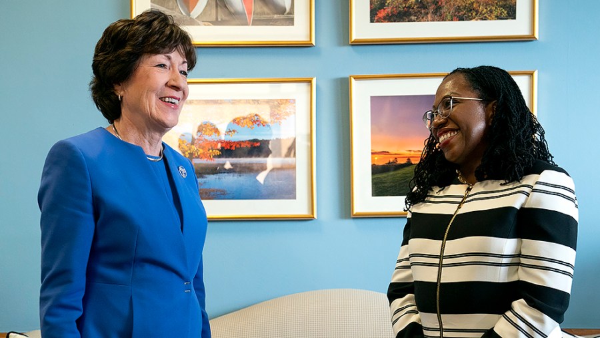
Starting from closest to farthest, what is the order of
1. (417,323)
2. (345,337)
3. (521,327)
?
(521,327), (417,323), (345,337)

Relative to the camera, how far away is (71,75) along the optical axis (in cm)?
259

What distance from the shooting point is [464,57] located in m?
2.53

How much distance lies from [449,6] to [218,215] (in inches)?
53.8

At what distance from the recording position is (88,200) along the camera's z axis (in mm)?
1208

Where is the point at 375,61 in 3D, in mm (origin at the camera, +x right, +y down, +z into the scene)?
(331, -473, 2543)

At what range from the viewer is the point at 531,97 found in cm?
249

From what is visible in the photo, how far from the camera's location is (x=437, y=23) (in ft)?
8.25

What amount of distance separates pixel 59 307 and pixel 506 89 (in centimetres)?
112

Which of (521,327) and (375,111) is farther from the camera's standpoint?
(375,111)

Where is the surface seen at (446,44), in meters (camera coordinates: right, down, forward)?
(0.64, -0.55, 2.53)

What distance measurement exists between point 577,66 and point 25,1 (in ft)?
8.10

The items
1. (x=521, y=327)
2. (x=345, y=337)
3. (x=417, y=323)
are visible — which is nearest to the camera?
(x=521, y=327)

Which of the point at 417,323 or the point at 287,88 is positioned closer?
the point at 417,323

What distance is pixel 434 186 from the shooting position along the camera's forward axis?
1510 millimetres

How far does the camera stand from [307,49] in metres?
2.56

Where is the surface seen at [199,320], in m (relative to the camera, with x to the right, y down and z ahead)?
(-0.25, 0.38, 1.44)

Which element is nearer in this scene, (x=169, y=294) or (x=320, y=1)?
(x=169, y=294)

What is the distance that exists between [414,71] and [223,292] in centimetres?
129

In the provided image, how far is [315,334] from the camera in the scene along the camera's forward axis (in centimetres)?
234

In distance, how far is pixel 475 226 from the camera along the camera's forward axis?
129cm

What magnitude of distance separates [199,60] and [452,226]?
159 centimetres

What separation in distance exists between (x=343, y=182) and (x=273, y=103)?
0.47 metres
